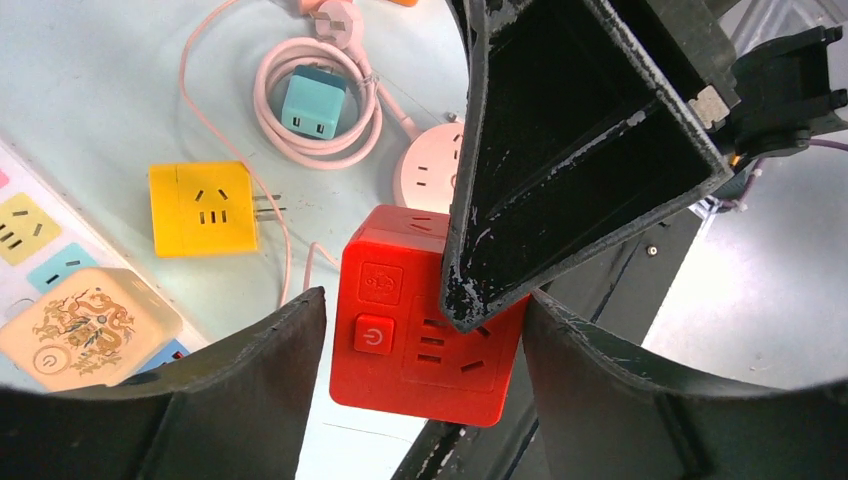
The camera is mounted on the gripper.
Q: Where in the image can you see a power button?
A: (371, 334)
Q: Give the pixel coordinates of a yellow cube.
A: (201, 209)
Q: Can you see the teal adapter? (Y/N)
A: Y
